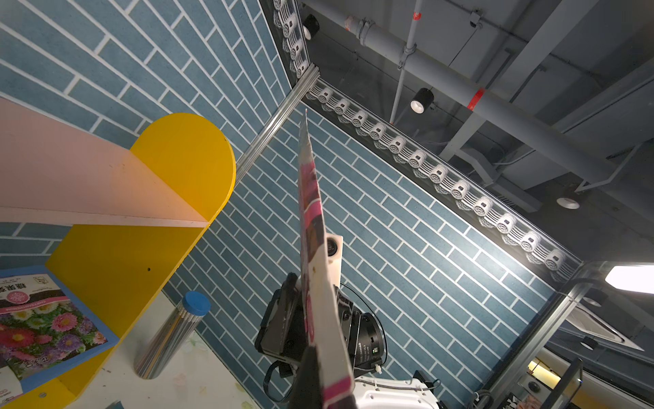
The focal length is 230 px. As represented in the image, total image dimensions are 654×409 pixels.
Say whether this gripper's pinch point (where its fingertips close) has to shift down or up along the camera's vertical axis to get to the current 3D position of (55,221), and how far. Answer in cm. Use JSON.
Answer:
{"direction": "up", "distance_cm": 5.0}

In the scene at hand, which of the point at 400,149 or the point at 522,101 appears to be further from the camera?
the point at 522,101

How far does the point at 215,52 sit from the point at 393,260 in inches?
28.17

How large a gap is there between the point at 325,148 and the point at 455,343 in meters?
0.71

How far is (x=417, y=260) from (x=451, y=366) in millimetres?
302

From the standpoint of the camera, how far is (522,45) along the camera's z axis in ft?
6.93

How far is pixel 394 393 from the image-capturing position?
1.183 ft

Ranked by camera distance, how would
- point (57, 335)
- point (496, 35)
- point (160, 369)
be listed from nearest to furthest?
point (57, 335) → point (160, 369) → point (496, 35)

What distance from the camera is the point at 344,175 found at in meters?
0.79

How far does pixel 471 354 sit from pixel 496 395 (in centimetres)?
9.9

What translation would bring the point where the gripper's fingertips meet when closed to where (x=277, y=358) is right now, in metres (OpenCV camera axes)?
(-0.042, 0.079, 0.133)

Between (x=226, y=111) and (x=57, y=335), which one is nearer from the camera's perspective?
(x=57, y=335)

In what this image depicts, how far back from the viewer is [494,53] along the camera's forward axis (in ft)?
7.47

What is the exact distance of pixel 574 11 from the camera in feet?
4.59

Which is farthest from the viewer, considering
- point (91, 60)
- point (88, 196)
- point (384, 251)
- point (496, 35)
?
point (496, 35)

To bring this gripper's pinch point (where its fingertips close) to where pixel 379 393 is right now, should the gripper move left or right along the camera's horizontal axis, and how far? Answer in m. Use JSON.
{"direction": "right", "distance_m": 0.091}

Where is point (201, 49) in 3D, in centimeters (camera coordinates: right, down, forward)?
(-26.2, -35.3, 51.0)

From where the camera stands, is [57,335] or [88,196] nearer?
[88,196]

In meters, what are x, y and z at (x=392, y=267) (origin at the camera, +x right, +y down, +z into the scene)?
(0.234, 0.147, 0.734)

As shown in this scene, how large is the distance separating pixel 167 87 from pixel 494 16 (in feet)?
9.56

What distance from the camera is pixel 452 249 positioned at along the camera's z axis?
711 millimetres

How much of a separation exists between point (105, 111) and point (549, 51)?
255.6 cm

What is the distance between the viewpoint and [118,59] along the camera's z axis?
1.345ft

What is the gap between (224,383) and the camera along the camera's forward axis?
68.4 cm

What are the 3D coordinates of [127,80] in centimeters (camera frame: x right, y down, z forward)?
(-36.7, -24.8, 43.9)

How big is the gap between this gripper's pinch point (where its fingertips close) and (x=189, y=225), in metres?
0.35

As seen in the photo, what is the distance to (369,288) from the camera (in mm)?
738
